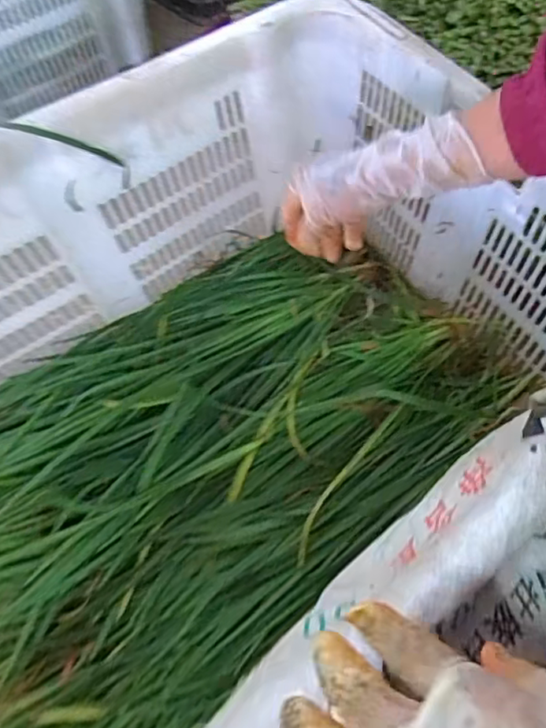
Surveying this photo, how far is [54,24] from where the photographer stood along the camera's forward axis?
825 millimetres

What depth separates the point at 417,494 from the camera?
585 millimetres

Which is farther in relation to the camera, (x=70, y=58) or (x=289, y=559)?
(x=70, y=58)

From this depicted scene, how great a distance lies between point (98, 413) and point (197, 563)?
166 mm

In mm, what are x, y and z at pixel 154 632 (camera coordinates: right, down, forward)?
(-92, 214, 560)

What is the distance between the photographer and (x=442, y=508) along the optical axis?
1.236 ft

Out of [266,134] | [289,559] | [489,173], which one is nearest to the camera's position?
[489,173]

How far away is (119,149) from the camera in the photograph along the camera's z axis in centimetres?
53.0

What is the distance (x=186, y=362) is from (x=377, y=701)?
0.437 meters

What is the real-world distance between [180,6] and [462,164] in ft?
2.940

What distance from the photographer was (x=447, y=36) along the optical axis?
668 millimetres

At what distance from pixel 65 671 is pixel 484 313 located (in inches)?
19.73

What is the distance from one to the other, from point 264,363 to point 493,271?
0.266 meters

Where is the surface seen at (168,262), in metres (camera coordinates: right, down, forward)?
(-0.120, -0.125, 0.702)

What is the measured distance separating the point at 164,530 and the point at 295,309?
10.36 inches

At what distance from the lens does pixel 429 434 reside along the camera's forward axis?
1.971 feet

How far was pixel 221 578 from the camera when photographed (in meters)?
0.574

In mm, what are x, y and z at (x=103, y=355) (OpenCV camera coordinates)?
(-171, -17, 649)

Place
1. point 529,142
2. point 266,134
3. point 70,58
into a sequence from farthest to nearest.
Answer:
point 70,58 → point 266,134 → point 529,142

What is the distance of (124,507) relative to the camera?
575 mm

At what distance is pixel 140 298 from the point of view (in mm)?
715
